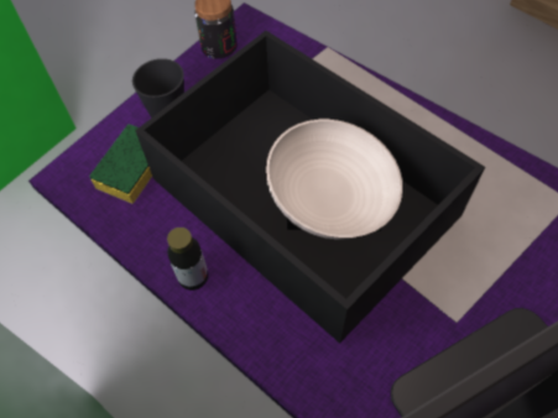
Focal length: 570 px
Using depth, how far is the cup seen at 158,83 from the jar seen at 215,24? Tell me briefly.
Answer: Approximately 13.6 centimetres.
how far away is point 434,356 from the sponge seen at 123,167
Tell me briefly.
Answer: Roughly 51.4 centimetres.
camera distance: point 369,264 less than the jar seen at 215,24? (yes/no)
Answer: Yes
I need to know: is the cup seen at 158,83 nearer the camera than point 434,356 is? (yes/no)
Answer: No
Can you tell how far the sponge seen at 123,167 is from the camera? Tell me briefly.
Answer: I'd say 86.0 centimetres.
